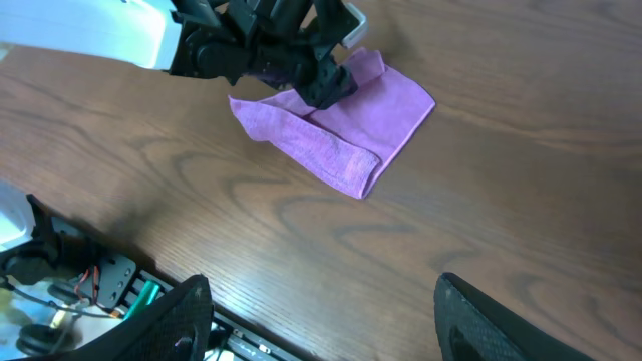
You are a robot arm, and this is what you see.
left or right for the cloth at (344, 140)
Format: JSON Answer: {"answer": "right"}
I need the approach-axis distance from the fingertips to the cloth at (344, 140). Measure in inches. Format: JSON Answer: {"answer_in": 16.3}
